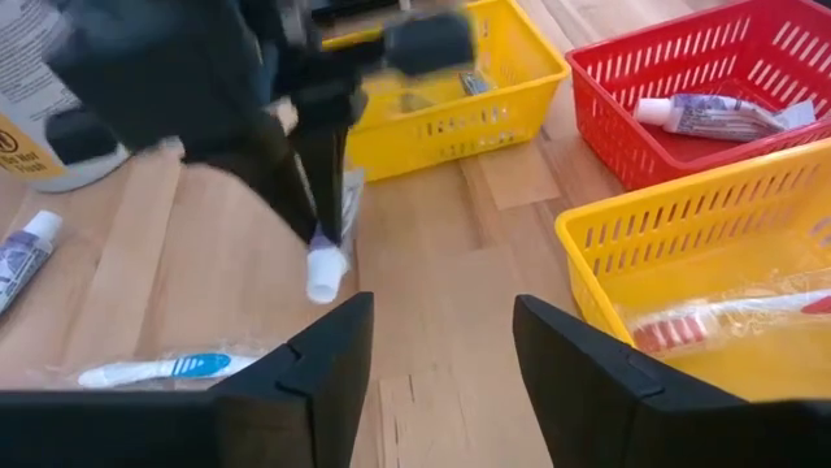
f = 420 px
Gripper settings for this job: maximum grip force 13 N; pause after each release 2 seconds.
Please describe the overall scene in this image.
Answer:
A wooden surface holds yellow and red plastic baskets, along with small tubes and wrapped toothbrushes. A dark robotic gripper, blurred in the upper part of the view, is holding a white-capped tube above the surface. The black jaws of another gripper extend into the view from the bottom edge.
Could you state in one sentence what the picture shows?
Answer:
The picture shows a dark gripper holding a small white-capped tube over a wooden surface with plastic baskets, other tubes and packaged toothbrushes.
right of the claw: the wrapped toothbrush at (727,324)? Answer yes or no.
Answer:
yes
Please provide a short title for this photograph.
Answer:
Robotic Sorting of Toiletries
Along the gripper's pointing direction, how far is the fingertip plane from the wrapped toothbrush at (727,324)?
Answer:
About 6.1 cm, forward only.
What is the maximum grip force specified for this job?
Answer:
The maximum grip force specified is 13 N.
